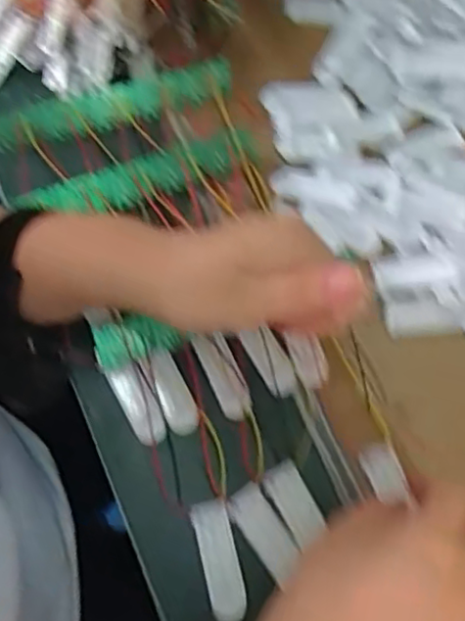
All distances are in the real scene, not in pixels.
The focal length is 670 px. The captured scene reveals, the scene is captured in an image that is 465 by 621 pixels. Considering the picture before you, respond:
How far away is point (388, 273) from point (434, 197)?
6.7 cm

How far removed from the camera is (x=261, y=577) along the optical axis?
390 mm

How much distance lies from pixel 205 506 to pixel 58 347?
129 millimetres

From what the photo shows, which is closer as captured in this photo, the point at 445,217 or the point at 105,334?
the point at 105,334

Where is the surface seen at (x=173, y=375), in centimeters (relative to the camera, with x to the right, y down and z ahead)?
(-3.6, 4.0, 41.5)

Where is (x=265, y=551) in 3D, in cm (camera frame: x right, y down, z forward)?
(1.9, 13.7, 39.3)

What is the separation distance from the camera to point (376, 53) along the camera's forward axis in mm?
493

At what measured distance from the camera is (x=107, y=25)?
45.3 cm

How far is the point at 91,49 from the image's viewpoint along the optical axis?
0.474 metres

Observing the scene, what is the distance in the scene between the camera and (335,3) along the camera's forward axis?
1.688 feet

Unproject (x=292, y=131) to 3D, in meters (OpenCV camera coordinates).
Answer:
(0.044, -0.130, 0.480)

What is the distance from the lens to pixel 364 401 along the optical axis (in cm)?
41.6

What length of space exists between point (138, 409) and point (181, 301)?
0.112m

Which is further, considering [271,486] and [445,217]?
[445,217]

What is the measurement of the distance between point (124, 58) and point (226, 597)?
35.6cm

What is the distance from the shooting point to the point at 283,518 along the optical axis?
40.0cm

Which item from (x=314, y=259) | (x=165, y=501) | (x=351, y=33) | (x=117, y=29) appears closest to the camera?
(x=314, y=259)

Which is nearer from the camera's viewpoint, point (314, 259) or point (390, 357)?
point (314, 259)

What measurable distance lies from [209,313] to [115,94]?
0.232 metres

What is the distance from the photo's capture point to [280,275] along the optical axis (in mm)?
312

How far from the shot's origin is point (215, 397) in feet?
1.370

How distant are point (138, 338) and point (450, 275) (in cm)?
20.4

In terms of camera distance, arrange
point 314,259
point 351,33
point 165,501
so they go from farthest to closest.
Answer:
point 351,33, point 165,501, point 314,259
